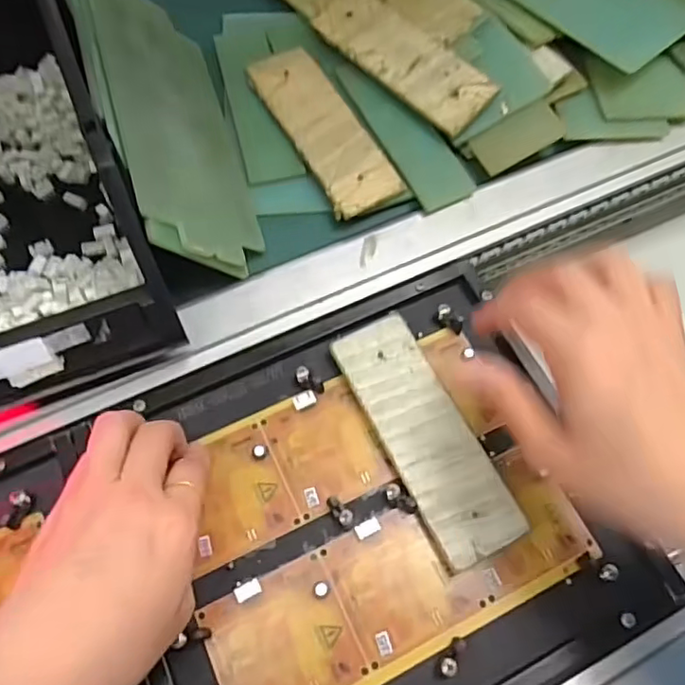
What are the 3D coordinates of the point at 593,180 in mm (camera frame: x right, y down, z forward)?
(185, -119, 435)

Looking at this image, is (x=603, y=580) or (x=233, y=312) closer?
(x=603, y=580)

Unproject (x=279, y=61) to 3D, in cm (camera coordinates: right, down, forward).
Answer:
(-4.7, -20.9, 44.0)

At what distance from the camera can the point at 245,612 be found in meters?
0.313

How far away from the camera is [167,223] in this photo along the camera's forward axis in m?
0.336

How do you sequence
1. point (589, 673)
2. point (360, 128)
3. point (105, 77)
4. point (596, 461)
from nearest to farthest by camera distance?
point (596, 461), point (589, 673), point (105, 77), point (360, 128)

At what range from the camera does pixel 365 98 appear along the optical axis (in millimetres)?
433

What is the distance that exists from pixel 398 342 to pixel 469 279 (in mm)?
73

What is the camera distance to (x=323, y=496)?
0.340 meters

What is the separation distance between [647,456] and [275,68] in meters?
0.365

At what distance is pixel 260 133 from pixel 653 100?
0.293m

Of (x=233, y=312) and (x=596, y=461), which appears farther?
(x=233, y=312)

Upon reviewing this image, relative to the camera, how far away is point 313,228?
41.0cm

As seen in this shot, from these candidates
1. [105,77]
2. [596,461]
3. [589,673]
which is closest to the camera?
[596,461]

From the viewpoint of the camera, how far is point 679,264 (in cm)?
54.3

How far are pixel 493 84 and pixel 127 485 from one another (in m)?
0.350

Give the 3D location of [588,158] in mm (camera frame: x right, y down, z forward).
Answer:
(182, -136, 439)

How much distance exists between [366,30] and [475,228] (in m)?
0.170

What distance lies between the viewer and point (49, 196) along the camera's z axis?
1.298 ft

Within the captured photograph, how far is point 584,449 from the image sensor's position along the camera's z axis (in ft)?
0.768

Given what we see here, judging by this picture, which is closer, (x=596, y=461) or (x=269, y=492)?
(x=596, y=461)

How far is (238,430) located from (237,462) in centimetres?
2.0

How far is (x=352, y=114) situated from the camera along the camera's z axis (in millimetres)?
427
